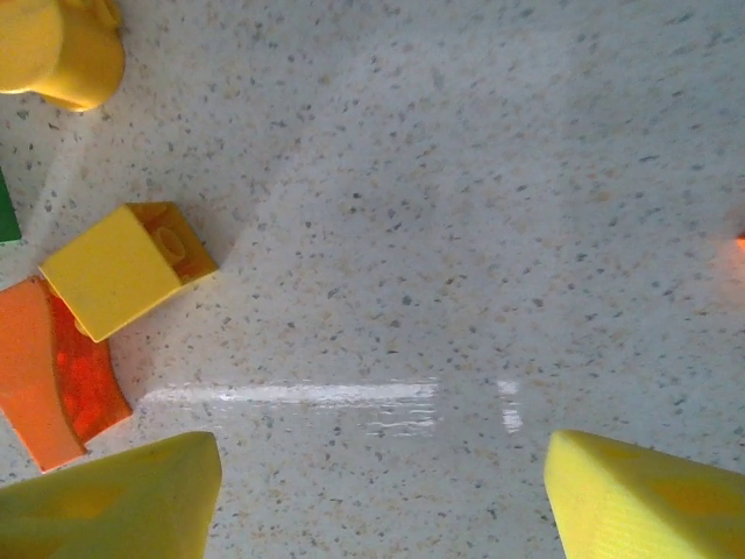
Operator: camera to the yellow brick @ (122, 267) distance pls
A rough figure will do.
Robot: 15 cm
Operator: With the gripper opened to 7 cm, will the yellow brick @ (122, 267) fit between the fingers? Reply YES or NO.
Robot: YES
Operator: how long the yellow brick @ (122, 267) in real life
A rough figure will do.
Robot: 5 cm
